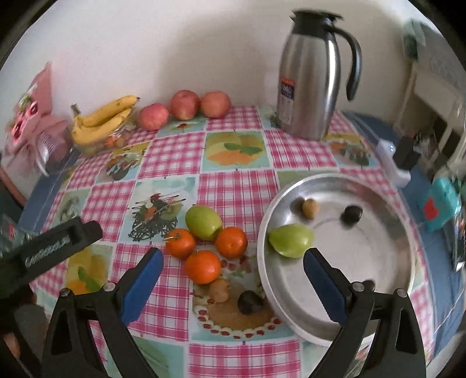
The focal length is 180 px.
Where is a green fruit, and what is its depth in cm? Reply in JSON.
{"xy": [291, 240], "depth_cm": 18.2}
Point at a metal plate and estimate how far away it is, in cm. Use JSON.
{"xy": [379, 262], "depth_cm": 18.0}
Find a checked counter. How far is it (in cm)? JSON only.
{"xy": [233, 180], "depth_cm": 28.1}
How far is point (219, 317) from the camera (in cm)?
16.9
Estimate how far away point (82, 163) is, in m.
0.37
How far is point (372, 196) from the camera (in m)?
0.21
